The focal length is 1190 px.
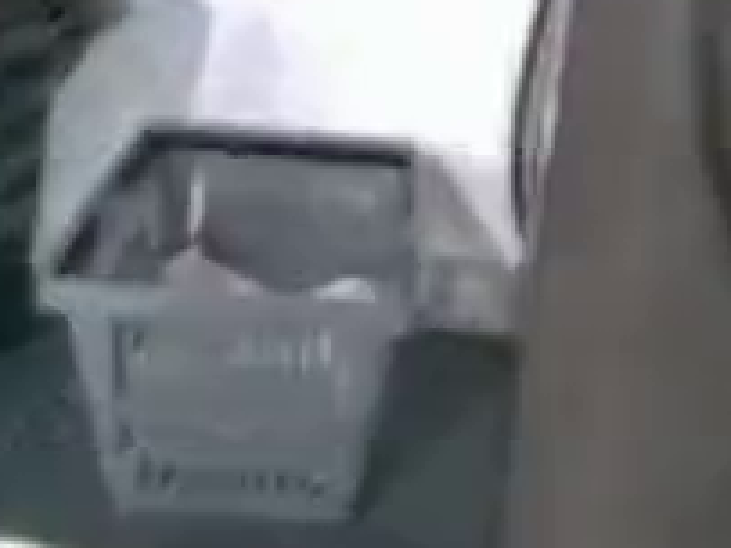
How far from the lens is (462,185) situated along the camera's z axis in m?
1.31

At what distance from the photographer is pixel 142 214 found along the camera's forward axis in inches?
47.23

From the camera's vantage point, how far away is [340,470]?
3.280 feet

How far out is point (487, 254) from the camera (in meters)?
1.34

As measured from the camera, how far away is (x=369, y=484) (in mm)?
1080

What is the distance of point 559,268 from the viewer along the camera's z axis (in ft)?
1.89

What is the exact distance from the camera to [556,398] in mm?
601

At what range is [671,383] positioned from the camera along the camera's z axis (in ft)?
1.89

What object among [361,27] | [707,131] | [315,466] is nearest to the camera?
[707,131]

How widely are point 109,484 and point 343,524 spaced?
19.4cm

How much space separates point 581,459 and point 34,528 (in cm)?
54.9

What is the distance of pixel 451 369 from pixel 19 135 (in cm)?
50.1

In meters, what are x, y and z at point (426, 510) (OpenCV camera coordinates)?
(0.057, 0.209, 1.049)

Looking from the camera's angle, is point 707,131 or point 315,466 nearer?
point 707,131

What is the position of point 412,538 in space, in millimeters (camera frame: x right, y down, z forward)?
(42, 225, 1009)

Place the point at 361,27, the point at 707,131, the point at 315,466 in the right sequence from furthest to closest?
the point at 361,27, the point at 315,466, the point at 707,131

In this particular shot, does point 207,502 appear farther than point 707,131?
Yes

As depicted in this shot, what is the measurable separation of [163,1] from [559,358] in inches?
32.21

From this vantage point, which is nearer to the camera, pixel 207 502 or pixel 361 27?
pixel 207 502

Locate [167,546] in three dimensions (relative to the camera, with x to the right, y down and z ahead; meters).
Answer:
(-0.155, 0.219, 0.982)

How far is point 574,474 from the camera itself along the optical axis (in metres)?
0.61

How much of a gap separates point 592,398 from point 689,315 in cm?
6.7

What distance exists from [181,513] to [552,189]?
56.9 centimetres
